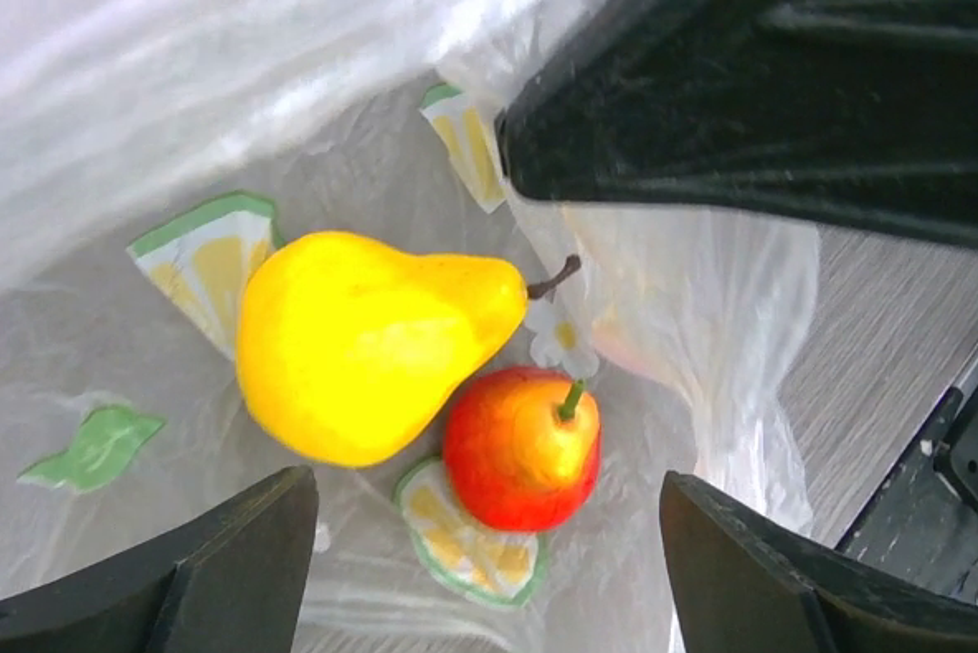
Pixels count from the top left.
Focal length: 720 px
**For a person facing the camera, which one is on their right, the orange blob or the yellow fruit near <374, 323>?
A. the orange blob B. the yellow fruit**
B

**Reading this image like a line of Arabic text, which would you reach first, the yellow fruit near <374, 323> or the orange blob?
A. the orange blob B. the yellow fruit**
A

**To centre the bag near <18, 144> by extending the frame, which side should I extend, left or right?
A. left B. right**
A

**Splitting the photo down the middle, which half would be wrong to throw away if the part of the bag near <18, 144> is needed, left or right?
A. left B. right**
A

